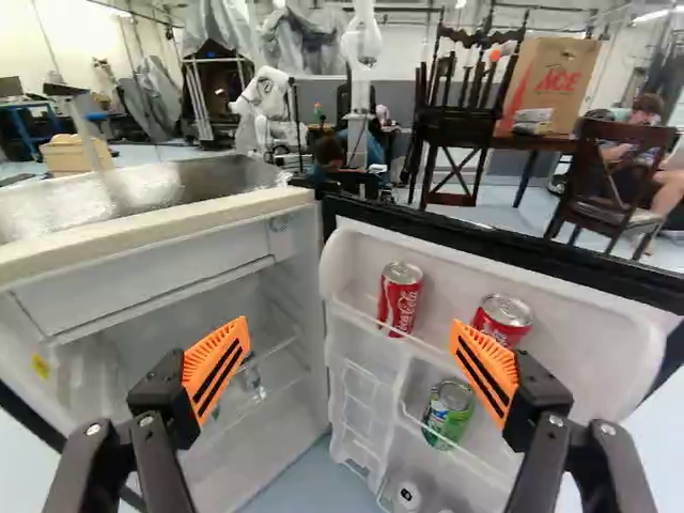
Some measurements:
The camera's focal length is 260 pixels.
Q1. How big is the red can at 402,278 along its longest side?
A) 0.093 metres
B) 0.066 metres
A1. A)

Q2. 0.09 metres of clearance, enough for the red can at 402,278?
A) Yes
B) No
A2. A)

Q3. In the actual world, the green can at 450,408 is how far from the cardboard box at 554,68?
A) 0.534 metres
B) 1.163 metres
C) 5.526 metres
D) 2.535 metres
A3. D)

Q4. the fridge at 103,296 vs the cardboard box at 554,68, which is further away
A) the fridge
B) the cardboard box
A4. B)

